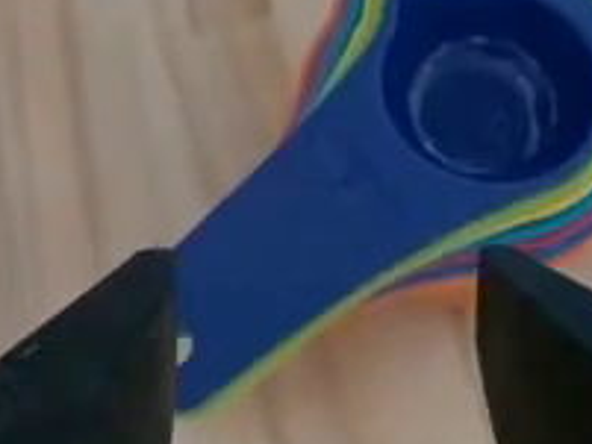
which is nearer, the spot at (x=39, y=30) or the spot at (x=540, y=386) the spot at (x=540, y=386)
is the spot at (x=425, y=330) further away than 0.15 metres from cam yep
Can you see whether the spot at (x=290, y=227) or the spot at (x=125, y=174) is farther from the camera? the spot at (x=125, y=174)
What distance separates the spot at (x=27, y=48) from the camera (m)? 0.300 metres
